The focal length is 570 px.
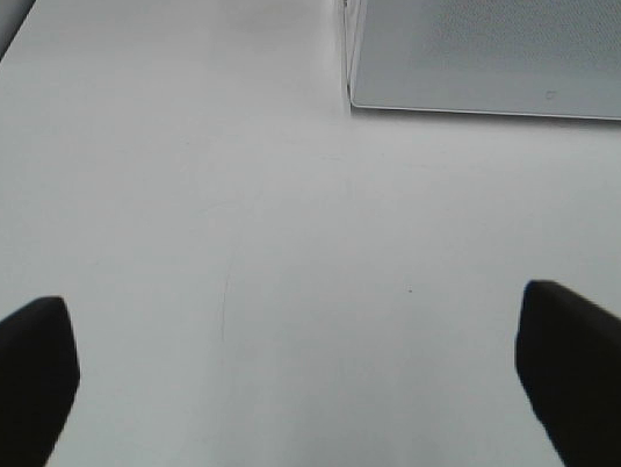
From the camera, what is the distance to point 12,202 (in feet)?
1.51

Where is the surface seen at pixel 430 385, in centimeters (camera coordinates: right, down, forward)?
(7.9, 10.1, 38.9)

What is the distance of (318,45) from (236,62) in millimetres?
92

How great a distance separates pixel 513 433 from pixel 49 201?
383 millimetres

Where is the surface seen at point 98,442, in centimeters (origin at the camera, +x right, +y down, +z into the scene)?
(-12.9, 12.7, 35.4)

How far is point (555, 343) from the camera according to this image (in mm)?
109

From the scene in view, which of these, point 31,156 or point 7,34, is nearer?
point 31,156

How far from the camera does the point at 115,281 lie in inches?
16.60

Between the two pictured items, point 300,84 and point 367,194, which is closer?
point 367,194

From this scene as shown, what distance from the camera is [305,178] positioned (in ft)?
1.62

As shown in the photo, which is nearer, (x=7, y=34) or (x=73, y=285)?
(x=73, y=285)

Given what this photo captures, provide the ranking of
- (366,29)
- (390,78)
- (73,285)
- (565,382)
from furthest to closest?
(390,78) → (366,29) → (73,285) → (565,382)

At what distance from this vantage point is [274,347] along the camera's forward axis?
15.65 inches

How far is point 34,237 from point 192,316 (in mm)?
144

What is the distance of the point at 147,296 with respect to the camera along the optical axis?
1.363ft

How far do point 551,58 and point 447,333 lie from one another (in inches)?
10.00

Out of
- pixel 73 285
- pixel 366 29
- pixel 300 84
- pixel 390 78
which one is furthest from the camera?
pixel 300 84

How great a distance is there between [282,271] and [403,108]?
0.20 metres

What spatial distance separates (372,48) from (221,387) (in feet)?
0.96

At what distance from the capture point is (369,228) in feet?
1.53

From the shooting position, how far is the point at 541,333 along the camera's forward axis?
115 mm

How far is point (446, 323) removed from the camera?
417 mm

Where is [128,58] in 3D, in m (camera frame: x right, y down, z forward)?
(-0.186, -0.179, 0.579)
